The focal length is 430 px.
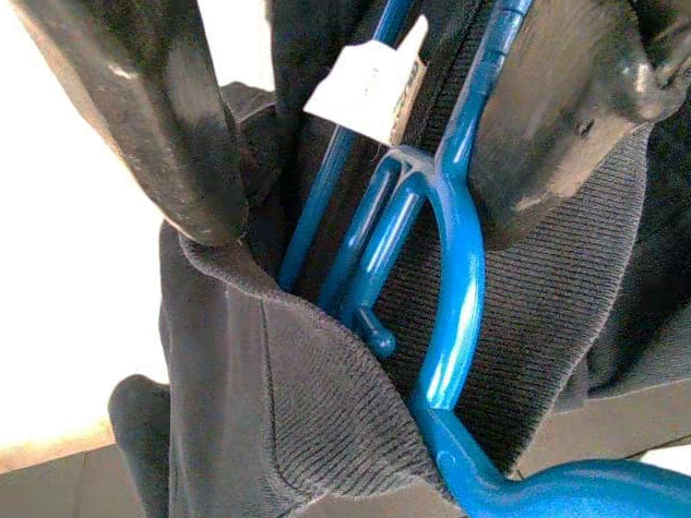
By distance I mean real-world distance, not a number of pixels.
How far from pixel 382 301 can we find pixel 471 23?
67 millimetres

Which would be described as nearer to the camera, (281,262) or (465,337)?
(465,337)

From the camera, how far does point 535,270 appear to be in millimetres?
99

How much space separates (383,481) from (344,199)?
7.1 cm

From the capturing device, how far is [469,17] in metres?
0.102

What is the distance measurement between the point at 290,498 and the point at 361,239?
0.056 meters

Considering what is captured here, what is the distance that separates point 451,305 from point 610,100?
35mm

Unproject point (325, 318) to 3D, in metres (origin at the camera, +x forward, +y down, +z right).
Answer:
(0.079, 0.011, -0.004)

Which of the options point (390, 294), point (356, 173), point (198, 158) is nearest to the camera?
point (198, 158)

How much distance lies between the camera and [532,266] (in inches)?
3.89

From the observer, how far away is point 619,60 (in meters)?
0.052

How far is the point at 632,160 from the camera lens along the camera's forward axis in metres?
0.093

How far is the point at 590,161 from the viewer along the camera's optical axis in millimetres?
61

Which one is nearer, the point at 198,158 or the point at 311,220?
the point at 198,158

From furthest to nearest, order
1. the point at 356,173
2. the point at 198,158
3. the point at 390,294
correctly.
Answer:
the point at 356,173, the point at 390,294, the point at 198,158

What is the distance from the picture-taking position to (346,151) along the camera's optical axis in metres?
0.116

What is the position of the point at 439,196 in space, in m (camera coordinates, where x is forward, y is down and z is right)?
(0.078, -0.011, 0.017)

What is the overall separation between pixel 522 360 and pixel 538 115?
0.052 metres

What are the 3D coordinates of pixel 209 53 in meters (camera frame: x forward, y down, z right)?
(0.063, -0.029, -0.019)

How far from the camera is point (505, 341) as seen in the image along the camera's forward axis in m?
0.094

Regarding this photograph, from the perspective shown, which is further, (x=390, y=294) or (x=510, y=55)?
(x=390, y=294)

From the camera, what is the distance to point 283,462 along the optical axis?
3.17 inches

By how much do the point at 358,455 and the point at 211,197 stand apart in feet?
0.158
